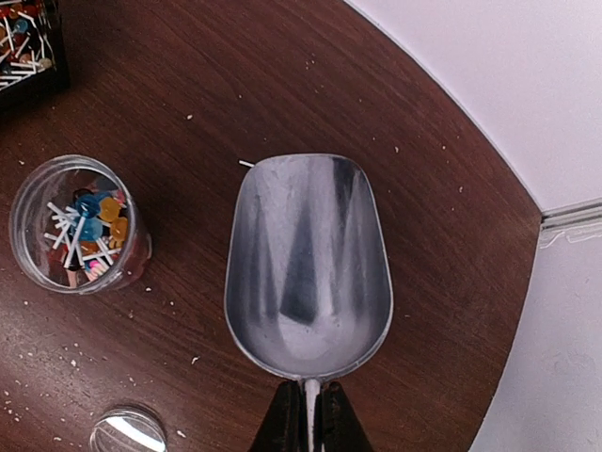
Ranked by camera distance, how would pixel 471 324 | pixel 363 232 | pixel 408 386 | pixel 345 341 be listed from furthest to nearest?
pixel 471 324 > pixel 408 386 > pixel 363 232 > pixel 345 341

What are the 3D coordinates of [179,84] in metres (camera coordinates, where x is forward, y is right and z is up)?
(0.262, -0.118, 0.130)

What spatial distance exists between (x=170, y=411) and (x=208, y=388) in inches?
1.53

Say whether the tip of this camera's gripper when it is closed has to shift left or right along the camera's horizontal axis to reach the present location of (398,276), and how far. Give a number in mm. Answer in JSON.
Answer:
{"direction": "right", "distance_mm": 94}

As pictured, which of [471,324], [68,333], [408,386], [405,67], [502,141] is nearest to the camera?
[68,333]

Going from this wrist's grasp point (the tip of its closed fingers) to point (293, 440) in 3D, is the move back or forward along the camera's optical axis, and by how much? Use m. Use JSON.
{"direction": "back", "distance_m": 0.028}

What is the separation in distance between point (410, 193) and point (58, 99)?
1.226 feet

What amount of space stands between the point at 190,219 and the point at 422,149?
0.280 m

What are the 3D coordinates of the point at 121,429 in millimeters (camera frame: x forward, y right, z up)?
(190, -148, -165)

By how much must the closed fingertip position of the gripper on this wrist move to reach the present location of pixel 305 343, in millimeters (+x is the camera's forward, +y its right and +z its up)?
(16, -2, 12)

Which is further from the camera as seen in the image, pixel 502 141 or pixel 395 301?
pixel 502 141

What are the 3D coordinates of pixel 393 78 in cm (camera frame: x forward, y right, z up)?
(37.3, 11.3, 18.7)

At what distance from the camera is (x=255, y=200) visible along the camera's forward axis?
13.4 cm

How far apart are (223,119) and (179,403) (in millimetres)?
248

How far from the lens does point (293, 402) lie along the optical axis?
0.078 m

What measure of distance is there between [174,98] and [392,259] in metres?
0.264

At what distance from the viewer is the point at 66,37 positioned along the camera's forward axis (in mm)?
219

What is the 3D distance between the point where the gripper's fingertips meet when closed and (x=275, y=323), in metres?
0.030

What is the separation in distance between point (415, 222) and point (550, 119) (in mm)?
293

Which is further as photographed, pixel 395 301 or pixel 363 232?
pixel 395 301

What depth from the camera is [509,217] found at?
426 millimetres

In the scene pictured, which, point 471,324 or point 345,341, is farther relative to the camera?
point 471,324

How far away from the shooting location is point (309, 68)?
0.322m

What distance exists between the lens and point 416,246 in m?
0.336

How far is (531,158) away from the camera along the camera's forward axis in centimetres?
43.7

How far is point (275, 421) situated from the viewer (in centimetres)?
6.8

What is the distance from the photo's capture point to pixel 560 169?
1.373ft
